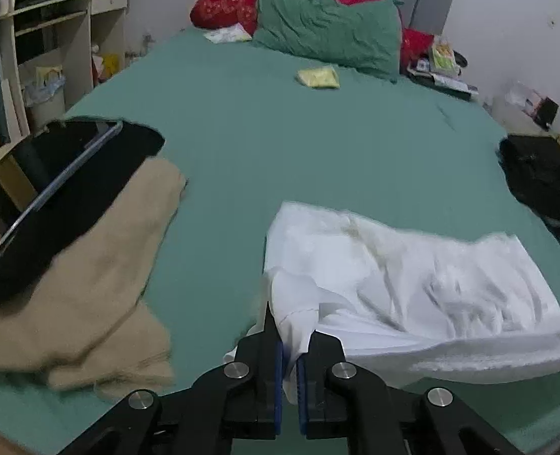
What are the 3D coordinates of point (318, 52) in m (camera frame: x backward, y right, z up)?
(-1.057, 0.146, 0.675)

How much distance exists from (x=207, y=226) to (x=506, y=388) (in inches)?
16.20

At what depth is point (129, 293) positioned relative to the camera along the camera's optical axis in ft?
0.89

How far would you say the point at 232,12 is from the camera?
1.14 meters

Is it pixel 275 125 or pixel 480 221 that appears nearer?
pixel 480 221

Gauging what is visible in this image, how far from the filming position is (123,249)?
11.53 inches

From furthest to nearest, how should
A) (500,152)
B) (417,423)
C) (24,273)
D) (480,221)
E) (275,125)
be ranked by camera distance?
(500,152), (275,125), (480,221), (24,273), (417,423)

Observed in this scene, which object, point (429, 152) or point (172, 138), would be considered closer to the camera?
point (172, 138)

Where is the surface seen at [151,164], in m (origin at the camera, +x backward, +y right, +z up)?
(-0.370, -0.166, 0.081)

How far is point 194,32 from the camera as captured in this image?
3.823ft

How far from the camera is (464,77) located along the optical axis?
1.73 m

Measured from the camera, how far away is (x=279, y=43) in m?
1.09

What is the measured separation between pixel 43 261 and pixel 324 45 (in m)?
1.17

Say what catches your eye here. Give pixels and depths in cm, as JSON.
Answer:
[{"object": "green bed", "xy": [291, 140], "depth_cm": 55.4}, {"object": "phone", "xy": [29, 196], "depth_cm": 23.2}, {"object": "desk", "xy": [60, 29], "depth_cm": 114.0}, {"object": "large white garment", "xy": [417, 281], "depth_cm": 31.4}]

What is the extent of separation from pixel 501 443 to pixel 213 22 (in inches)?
60.31

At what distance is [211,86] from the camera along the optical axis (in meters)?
0.69

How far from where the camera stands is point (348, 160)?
0.54 metres

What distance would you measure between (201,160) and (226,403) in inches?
17.36
